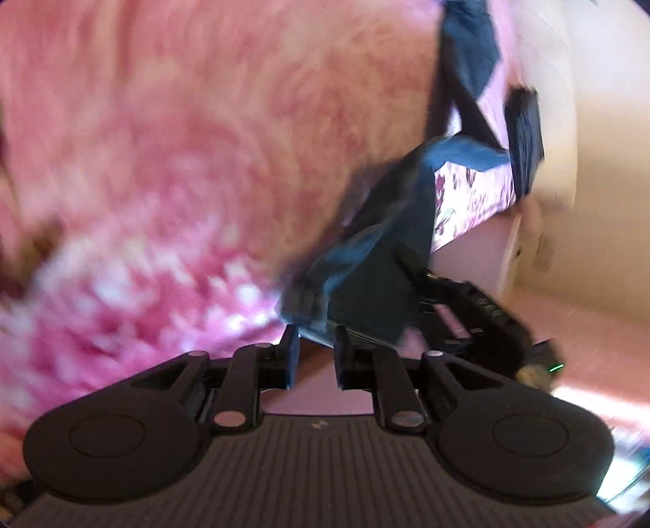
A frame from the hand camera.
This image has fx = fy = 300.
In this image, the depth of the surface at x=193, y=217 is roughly 15.7 cm.
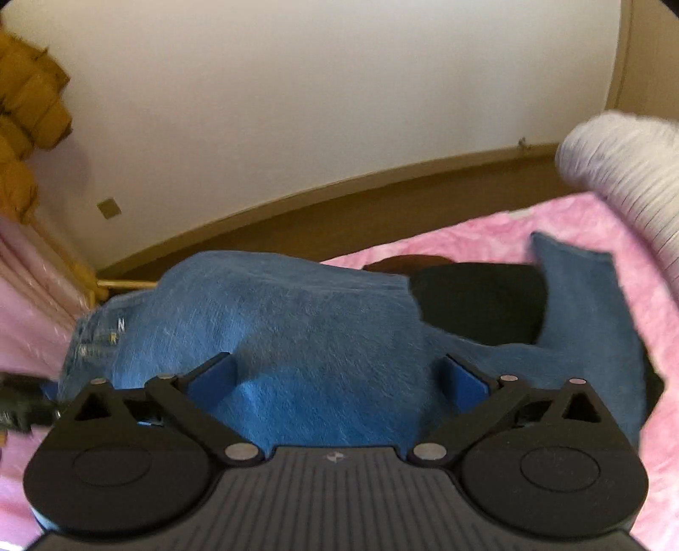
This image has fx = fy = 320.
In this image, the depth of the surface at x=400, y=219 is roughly 115.1 cm.
